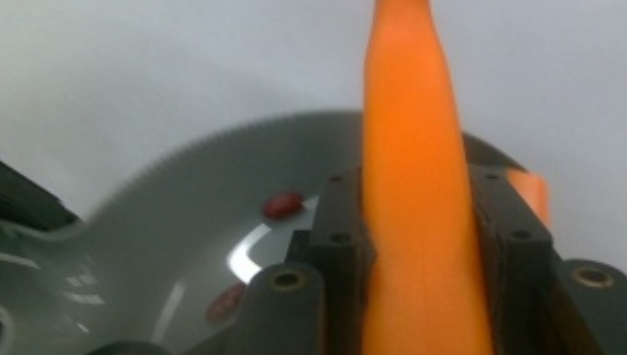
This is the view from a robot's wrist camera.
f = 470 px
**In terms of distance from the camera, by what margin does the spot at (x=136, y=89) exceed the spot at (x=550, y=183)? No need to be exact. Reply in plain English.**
Looks like 0.08 metres.

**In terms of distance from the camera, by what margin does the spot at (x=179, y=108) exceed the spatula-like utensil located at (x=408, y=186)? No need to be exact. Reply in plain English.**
Looks like 0.15 metres.

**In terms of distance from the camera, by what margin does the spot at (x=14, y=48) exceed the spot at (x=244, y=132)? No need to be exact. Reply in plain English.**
Looks like 0.12 metres.

